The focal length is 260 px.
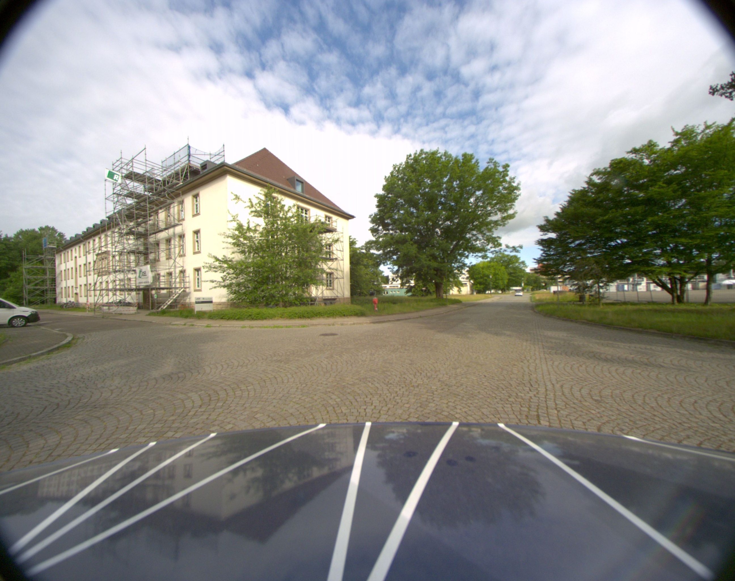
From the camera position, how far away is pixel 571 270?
2050cm

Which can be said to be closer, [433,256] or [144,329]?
[144,329]

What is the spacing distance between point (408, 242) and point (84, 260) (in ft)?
185

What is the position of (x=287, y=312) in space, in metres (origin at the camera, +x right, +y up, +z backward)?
(-5.16, -1.19, -16.47)

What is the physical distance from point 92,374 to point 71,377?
0.34 meters

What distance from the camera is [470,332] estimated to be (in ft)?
34.7

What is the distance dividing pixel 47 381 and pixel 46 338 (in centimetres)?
986

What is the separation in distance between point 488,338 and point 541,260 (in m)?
18.7

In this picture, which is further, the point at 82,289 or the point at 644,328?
the point at 82,289

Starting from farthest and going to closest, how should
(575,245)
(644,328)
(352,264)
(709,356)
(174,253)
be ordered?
(352,264) → (174,253) → (575,245) → (644,328) → (709,356)

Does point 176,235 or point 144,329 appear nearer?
point 144,329

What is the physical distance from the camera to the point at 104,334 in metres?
12.9

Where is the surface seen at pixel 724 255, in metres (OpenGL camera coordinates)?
(21.59, 2.30, -15.69)

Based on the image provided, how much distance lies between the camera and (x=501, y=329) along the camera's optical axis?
37.7ft

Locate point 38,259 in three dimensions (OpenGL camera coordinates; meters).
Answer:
(-84.77, 8.79, -66.34)

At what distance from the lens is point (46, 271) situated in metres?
60.8

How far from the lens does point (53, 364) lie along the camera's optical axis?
276 inches

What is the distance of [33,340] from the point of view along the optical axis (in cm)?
1092

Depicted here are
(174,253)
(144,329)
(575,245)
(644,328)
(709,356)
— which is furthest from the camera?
(174,253)

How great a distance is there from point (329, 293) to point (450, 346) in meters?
24.6

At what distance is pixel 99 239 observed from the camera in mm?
40021

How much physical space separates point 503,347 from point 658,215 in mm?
20373

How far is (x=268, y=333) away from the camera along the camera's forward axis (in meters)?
11.8
